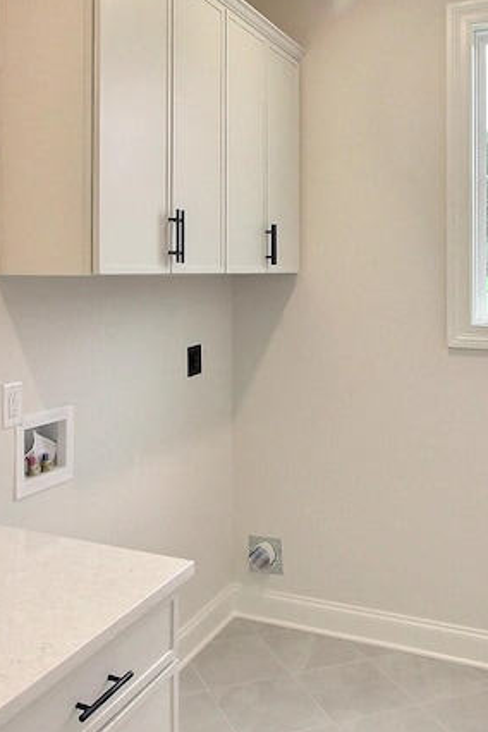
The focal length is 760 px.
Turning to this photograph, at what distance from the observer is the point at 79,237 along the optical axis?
183cm

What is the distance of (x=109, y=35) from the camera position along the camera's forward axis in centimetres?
180

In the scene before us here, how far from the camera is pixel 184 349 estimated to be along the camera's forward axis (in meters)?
2.94

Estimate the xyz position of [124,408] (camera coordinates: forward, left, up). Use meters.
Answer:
(2.57, 0.40, -0.13)

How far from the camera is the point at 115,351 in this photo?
249cm

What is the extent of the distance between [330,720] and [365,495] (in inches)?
33.5

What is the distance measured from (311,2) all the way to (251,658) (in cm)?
264

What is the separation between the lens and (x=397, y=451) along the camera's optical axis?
3.12 m

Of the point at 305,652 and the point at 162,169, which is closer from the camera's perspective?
the point at 162,169

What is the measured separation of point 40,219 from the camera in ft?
6.11

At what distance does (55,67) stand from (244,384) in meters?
1.82

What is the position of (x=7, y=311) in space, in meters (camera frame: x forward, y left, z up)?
(2.00, 0.63, 0.15)

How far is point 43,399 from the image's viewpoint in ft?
7.12

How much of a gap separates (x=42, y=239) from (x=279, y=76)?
1.44 meters

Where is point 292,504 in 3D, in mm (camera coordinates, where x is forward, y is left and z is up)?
(3339, -204, -567)

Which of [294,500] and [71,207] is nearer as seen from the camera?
[71,207]

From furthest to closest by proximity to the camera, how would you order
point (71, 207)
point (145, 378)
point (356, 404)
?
point (356, 404)
point (145, 378)
point (71, 207)

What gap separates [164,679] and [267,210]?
1729mm

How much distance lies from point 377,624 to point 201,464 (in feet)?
3.10

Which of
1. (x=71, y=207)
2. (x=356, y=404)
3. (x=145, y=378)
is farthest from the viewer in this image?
(x=356, y=404)

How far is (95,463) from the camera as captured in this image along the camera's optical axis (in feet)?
7.98

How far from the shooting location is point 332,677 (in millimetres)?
2954

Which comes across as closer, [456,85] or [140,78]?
[140,78]
